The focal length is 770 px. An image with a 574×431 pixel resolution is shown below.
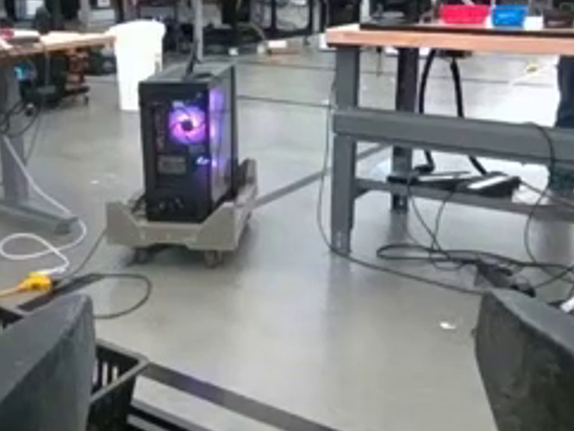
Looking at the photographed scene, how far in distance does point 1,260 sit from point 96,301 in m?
0.506

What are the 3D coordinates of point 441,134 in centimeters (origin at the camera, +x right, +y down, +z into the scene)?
(46.3, -24.8, 239.3)

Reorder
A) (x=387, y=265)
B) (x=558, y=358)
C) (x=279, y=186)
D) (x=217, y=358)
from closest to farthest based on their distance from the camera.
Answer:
(x=558, y=358), (x=217, y=358), (x=387, y=265), (x=279, y=186)

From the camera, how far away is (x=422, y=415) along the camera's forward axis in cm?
171.7

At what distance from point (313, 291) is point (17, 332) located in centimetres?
222.4

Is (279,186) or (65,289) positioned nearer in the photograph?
(65,289)

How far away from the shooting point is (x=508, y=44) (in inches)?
76.69

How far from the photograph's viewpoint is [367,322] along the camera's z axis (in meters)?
2.123

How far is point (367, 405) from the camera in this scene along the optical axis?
1.741 metres

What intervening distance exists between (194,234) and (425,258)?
0.751 metres

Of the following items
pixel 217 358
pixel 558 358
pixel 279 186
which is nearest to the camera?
pixel 558 358

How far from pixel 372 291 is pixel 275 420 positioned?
2.316 ft

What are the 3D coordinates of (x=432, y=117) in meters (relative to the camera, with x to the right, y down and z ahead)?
(0.438, -0.301, 2.407)

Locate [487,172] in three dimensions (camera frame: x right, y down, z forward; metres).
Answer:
(0.702, -0.155, 2.821)

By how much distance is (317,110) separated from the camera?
427.5 centimetres

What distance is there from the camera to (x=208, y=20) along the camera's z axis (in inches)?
194.28

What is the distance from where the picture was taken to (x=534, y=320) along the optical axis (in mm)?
95

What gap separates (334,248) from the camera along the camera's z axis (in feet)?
8.590

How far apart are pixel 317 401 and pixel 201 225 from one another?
3.100 ft

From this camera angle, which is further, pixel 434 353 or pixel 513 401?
pixel 434 353

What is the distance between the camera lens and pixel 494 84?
3468 mm

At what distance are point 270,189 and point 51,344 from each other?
3.134 metres

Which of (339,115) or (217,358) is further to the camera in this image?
(339,115)
